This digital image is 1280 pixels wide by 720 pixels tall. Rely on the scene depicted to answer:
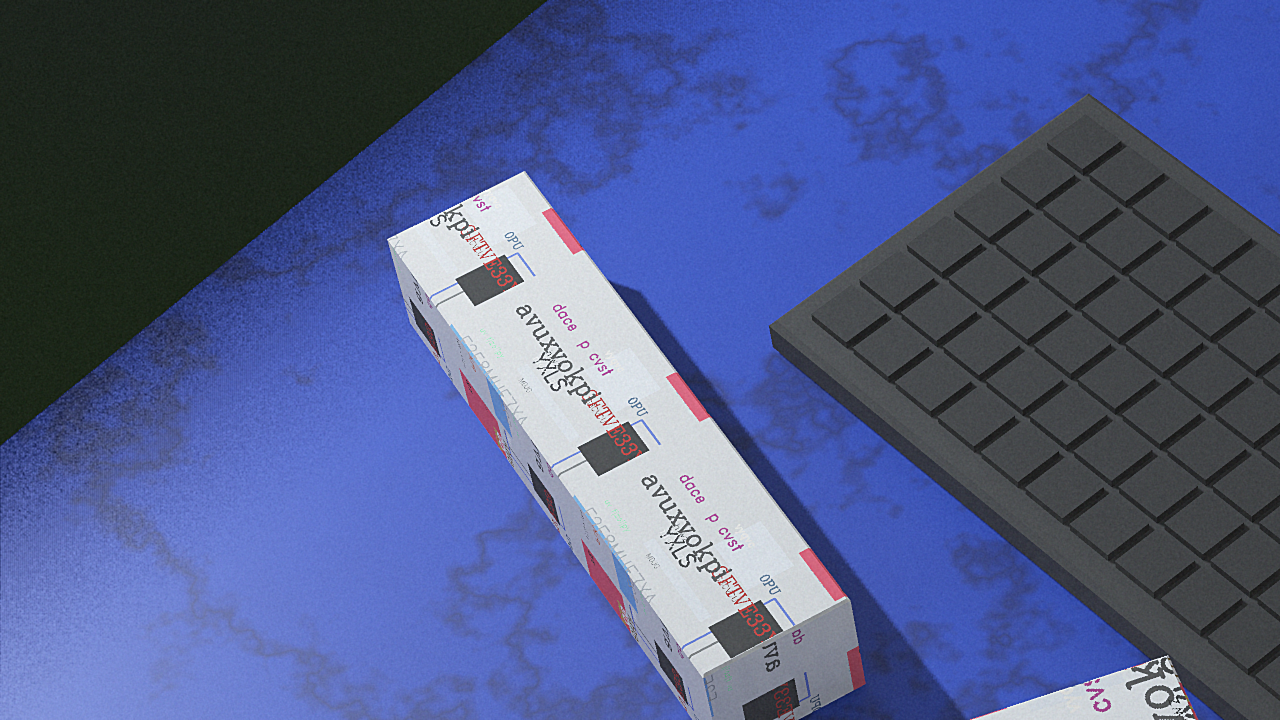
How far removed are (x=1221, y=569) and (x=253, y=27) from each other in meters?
0.758

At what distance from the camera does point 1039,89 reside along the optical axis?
61.04 inches

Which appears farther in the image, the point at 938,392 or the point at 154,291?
the point at 154,291

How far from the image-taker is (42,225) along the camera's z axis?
6.625 ft

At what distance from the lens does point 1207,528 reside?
140.8 centimetres

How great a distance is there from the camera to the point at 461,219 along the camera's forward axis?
1.494 m

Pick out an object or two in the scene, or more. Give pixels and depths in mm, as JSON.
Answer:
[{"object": "box", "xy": [626, 461], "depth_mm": 1424}]

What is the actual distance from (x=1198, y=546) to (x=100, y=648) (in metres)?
0.323

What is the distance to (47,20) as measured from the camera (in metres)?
1.961

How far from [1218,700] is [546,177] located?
11.85 inches

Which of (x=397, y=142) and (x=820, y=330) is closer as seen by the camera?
(x=820, y=330)

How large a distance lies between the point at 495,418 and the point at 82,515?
0.130 m

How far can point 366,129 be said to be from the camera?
2143mm

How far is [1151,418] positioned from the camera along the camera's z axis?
1.437 m

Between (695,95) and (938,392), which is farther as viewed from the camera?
(695,95)

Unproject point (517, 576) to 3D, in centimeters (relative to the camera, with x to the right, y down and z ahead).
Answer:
(-3.6, 6.3, 145.5)

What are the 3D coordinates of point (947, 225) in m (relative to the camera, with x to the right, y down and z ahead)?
(0.093, -0.041, 1.497)

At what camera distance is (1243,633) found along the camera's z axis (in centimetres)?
138.3
